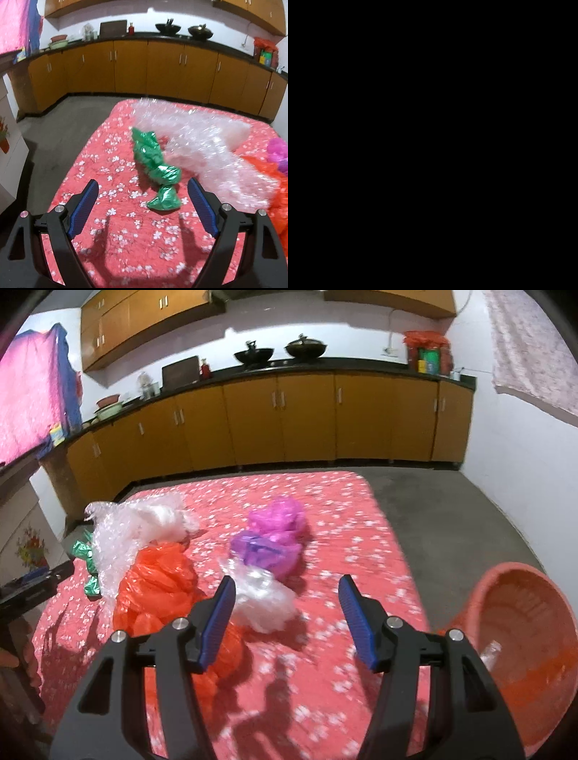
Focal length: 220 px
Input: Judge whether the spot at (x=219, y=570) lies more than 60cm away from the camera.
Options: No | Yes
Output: No
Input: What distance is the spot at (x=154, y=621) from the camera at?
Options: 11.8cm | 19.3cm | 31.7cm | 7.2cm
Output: 11.8cm
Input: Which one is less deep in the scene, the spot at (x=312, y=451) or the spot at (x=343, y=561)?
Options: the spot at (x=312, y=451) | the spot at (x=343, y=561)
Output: the spot at (x=343, y=561)
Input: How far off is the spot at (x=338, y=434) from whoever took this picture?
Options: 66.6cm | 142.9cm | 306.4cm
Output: 142.9cm
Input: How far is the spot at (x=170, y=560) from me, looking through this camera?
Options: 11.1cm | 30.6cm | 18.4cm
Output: 18.4cm
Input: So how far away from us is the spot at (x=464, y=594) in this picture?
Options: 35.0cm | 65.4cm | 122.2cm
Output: 65.4cm
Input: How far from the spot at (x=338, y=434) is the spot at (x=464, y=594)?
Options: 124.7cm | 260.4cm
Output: 124.7cm
